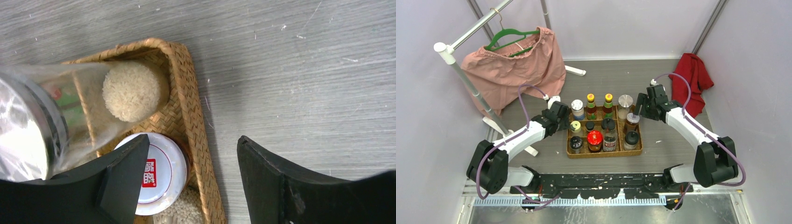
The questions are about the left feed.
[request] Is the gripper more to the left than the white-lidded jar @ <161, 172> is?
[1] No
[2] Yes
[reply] 1
